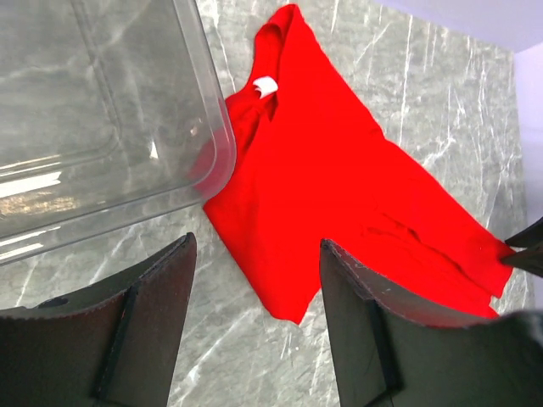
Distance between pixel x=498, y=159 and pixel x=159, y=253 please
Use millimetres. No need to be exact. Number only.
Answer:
708
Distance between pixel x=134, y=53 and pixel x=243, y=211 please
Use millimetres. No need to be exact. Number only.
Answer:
179
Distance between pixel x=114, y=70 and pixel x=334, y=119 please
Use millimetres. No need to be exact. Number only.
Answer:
244
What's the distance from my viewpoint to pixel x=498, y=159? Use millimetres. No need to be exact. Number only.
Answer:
630
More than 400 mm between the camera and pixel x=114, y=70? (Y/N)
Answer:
N
